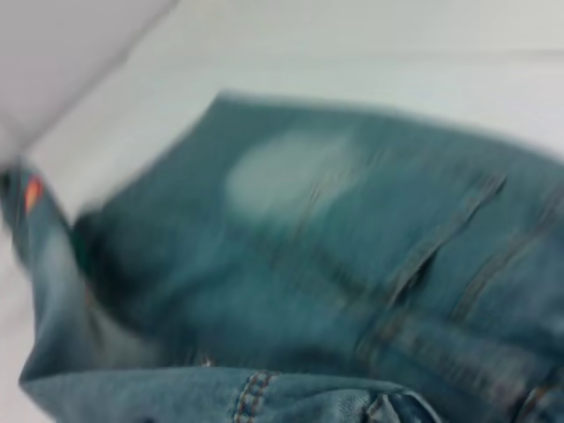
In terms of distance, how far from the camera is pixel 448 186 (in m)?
0.37

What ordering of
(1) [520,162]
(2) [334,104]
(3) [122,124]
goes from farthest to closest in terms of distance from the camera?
(3) [122,124], (2) [334,104], (1) [520,162]

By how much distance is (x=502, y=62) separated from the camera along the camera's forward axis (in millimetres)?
412

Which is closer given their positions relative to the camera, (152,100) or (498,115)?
(498,115)

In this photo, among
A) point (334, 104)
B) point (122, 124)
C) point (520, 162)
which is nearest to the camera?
point (520, 162)

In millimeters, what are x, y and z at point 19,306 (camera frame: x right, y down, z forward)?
(-263, 92, 529)

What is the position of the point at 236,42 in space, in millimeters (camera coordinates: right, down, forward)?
(-65, -217, 684)

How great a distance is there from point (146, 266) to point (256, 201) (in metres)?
0.11

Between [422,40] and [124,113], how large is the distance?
417 mm

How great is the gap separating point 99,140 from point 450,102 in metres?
0.47

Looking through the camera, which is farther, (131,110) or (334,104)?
(131,110)

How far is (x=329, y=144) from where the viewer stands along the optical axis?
0.45m

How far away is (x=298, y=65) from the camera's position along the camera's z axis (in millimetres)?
567

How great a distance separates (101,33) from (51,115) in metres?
0.16

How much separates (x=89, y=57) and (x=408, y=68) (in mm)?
600

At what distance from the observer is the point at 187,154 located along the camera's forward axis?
1.815 ft

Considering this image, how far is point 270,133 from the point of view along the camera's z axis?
0.51 metres

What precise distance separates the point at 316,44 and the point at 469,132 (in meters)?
0.25

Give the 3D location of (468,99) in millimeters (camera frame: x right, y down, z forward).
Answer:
(136, -86, 406)

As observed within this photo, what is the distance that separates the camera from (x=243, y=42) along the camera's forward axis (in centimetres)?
67.2

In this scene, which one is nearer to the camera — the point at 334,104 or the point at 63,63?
the point at 334,104

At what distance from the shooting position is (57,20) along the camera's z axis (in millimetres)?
823

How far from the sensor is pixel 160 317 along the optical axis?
0.40 m
